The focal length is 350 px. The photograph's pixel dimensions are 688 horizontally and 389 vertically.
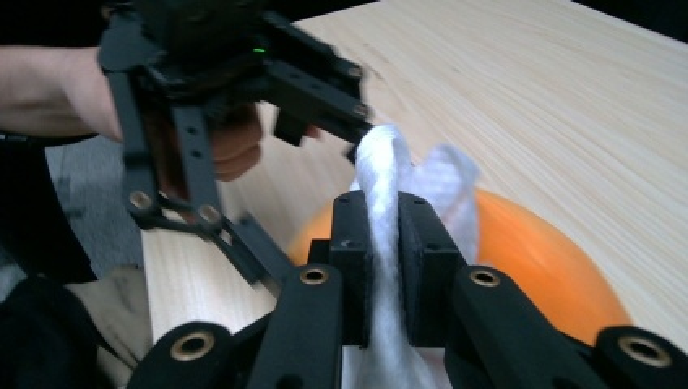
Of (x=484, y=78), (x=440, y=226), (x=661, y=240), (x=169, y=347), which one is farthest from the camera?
(x=484, y=78)

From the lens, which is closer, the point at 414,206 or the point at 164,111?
the point at 414,206

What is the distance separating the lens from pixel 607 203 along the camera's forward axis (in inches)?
10.15

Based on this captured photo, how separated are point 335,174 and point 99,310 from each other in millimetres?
241

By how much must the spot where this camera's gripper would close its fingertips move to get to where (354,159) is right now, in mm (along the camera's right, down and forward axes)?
(-4, -24, 61)

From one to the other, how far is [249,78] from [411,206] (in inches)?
4.34

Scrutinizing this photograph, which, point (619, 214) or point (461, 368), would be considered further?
point (619, 214)

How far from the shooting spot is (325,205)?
274 millimetres

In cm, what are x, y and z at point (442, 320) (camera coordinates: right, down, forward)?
(2.1, 2.7, 7.4)

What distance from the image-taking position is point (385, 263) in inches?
3.44

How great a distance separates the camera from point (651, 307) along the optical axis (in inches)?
8.10

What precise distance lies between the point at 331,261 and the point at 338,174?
225 millimetres

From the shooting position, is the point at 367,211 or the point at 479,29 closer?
the point at 367,211

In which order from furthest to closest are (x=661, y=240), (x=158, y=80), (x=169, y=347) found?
(x=661, y=240), (x=158, y=80), (x=169, y=347)

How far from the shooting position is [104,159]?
1.370m

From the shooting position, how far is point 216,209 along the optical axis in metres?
0.125

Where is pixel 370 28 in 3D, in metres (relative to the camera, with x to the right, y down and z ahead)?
(0.037, -0.226, 0.478)

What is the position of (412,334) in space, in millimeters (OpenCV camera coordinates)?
(15, 31, 76)

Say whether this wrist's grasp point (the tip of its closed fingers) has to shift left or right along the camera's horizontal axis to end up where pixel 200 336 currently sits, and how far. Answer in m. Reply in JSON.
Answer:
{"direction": "left", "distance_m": 0.032}

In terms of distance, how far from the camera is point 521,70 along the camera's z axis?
1.266 ft

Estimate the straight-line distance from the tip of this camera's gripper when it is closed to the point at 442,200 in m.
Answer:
0.035

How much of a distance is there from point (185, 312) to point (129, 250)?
1.022m

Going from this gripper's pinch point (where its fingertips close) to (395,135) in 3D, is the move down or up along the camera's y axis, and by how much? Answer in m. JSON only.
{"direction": "up", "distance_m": 0.030}

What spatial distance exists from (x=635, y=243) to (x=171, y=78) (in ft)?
0.959

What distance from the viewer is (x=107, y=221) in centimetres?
115.7

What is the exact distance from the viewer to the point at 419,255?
7.3 cm
